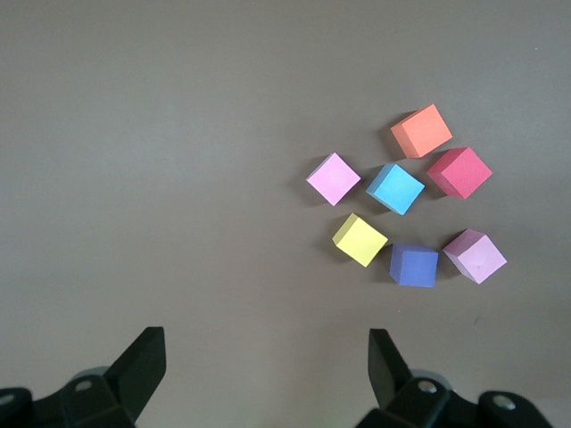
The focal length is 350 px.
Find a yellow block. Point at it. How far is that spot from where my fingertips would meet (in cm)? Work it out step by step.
Where the fingertips would meet: at (266, 348), depth ≈ 16.4 cm
Yellow block: at (358, 240), depth ≈ 57.1 cm
Ahead = object depth − fingertip depth = 57.1 − 16.4 = 40.7 cm
Right of the fingertips ≈ 12.5 cm
Down from the fingertips ≈ -2.5 cm
Straight-line distance = √(ahead² + right² + down²) = √(40.7² + 12.5² + (-2.5)²) = 42.6 cm
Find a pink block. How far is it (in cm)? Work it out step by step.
Position in the image: (459, 173)
Edges: (442, 188), (476, 156)
Apparent size = √((476 − 442)² + (188 − 156)²) = 47 px
Actual size ≈ 7.3 cm
Distance = focal length × actual size / apparent size = 350 × 7.3 / 47 = 54.4 cm
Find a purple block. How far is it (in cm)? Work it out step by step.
Position in the image: (475, 254)
Edges: (459, 236), (490, 274)
Apparent size = √((490 − 459)² + (274 − 236)²) = 49 px
Actual size ≈ 8.0 cm
Distance = focal length × actual size / apparent size = 350 × 8.0 / 49 = 57.1 cm
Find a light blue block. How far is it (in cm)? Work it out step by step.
Position in the image: (393, 187)
Edges: (383, 204), (407, 172)
Apparent size = √((407 − 383)² + (204 − 172)²) = 40 px
Actual size ≈ 6.4 cm
Distance = focal length × actual size / apparent size = 350 × 6.4 / 40 = 56.0 cm
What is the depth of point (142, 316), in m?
0.655
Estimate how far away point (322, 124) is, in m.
0.605
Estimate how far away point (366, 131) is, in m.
0.607
